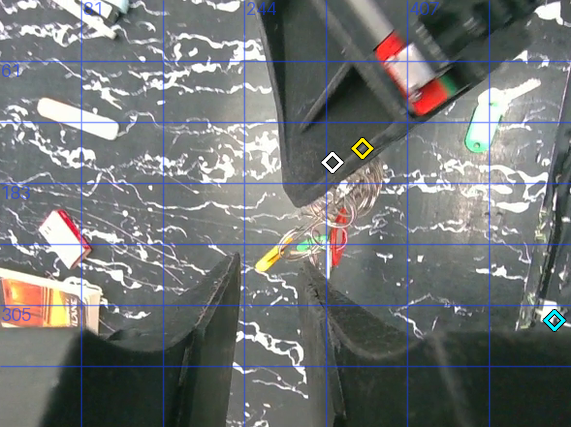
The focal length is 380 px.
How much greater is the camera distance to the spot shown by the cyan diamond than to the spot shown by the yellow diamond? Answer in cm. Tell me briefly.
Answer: My estimate is 24.1 centimeters.
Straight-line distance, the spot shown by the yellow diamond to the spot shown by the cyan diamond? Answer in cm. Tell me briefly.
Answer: Around 35.4 centimeters.
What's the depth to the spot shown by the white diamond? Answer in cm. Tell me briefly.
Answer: I'd say 14.0 centimeters.
